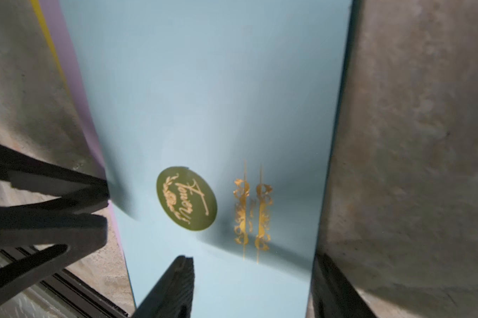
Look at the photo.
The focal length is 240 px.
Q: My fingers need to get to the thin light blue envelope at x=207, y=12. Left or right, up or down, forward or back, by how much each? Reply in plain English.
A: You'd move 1.4 centimetres left, 8.6 centimetres up and 2.2 centimetres forward.
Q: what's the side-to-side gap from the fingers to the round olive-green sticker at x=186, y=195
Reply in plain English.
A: 3.0 centimetres left, more or less.
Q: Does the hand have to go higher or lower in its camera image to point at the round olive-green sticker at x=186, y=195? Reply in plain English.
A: Go up to aim at the round olive-green sticker at x=186, y=195.
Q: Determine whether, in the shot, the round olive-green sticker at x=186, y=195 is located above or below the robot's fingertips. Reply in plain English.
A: The round olive-green sticker at x=186, y=195 appears above the robot's fingertips in the shot.
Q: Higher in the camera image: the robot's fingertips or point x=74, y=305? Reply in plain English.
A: In the camera image, the robot's fingertips appear higher than point x=74, y=305.
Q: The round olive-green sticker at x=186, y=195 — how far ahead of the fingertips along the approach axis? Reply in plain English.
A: About 2.4 centimetres along the axis.
